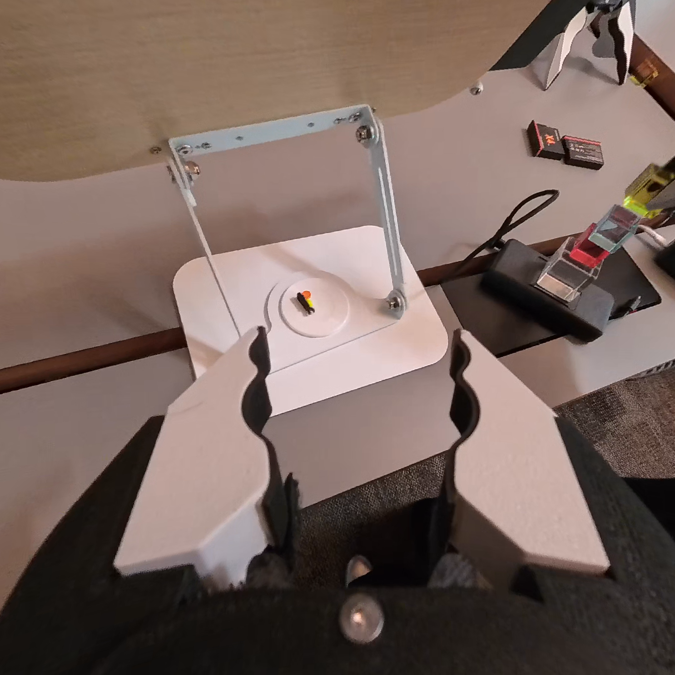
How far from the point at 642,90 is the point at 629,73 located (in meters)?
0.049

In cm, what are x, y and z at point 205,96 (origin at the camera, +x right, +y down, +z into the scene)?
(-6.9, -12.6, 21.4)

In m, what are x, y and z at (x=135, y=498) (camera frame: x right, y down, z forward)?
(-0.038, 0.032, 0.071)

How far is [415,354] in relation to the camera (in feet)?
1.100

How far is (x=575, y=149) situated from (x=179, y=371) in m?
0.562

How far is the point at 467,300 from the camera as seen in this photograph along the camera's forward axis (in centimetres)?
37.5

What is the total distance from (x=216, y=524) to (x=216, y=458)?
0.055ft

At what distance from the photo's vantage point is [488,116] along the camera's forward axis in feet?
1.720

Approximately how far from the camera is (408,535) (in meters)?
0.883

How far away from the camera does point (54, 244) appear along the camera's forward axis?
0.358 metres

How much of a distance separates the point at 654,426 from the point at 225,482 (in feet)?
4.880

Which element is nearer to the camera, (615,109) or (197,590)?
(197,590)

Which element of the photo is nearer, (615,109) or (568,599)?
(568,599)

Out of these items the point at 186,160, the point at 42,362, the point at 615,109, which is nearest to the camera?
the point at 186,160

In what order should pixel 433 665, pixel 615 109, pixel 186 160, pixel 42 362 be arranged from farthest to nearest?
pixel 615 109
pixel 42 362
pixel 186 160
pixel 433 665

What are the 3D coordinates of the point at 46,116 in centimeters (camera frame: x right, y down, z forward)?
(-13.3, -10.0, 19.2)

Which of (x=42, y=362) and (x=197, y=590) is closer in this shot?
(x=197, y=590)

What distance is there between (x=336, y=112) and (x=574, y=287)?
10.47 inches

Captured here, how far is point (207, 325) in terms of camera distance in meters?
0.330

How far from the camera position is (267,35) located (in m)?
0.190

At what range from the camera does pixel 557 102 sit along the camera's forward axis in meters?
0.562

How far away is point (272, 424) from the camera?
11.71 inches

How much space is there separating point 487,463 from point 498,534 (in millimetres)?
17
